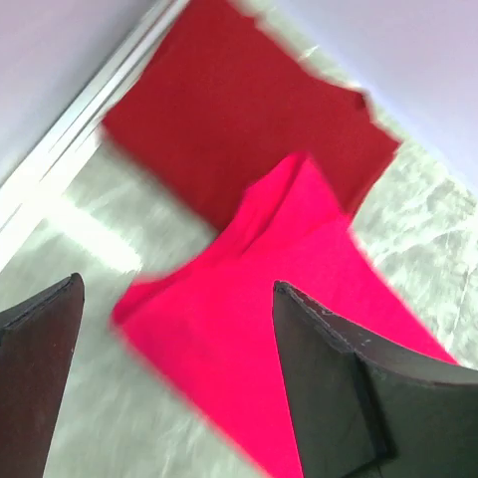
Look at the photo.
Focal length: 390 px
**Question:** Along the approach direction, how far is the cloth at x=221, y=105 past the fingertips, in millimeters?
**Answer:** 271 mm.

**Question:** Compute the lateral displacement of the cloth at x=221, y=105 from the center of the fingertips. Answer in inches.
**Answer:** I'd say 1.2 in right.

